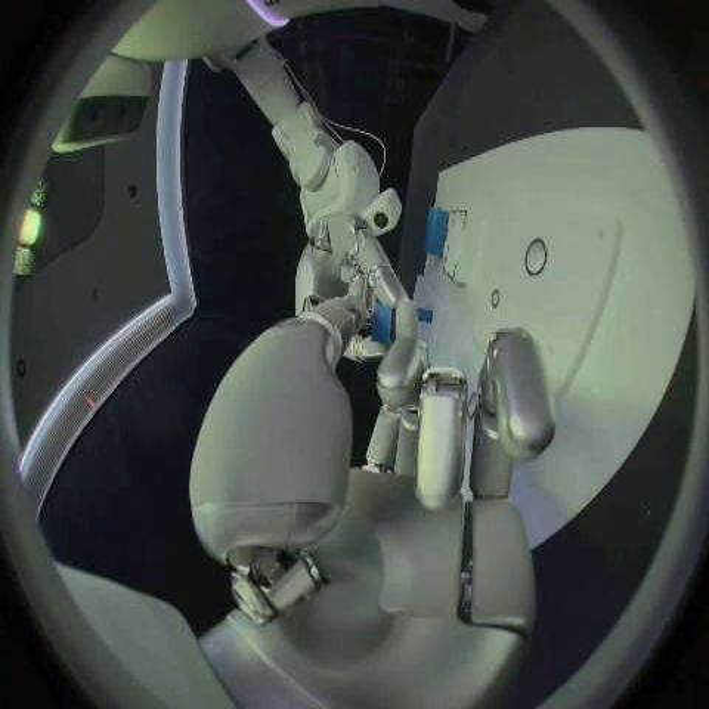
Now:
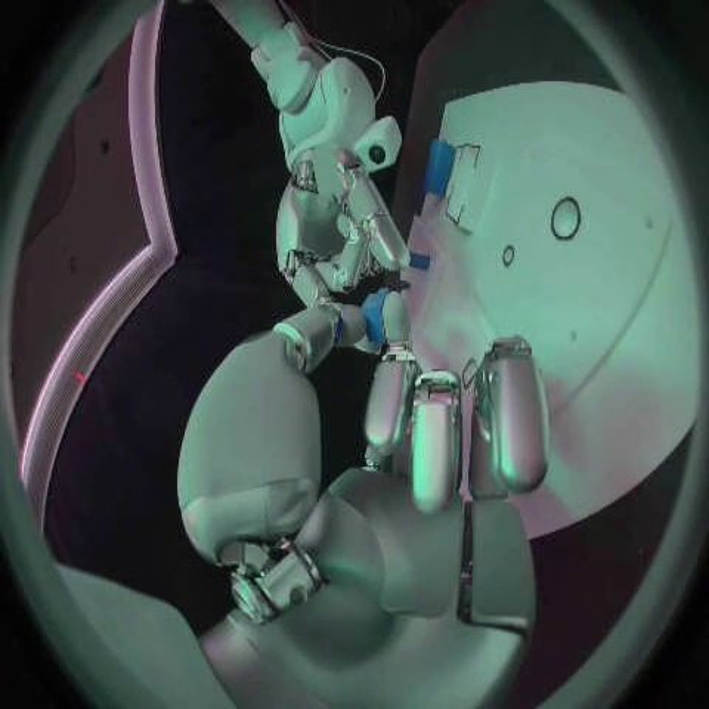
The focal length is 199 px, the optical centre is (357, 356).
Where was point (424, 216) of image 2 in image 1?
[426, 275]
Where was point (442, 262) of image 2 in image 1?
[443, 314]
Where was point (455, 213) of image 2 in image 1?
[451, 270]
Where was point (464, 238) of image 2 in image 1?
[459, 290]
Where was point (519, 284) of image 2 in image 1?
[504, 319]
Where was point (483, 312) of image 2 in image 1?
[479, 350]
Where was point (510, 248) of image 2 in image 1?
[496, 292]
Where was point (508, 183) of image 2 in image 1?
[491, 237]
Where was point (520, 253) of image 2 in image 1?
[504, 294]
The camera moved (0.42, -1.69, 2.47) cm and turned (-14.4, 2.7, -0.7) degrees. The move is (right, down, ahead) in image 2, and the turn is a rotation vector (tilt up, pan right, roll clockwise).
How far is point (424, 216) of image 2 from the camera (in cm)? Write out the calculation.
In image 1: (426, 275)
Lens distortion: too large to triangulate
Depth ≈ 28.8 cm
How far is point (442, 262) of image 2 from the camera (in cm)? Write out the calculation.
In image 1: (443, 314)
Lens distortion: too large to triangulate
Depth ≈ 22.8 cm
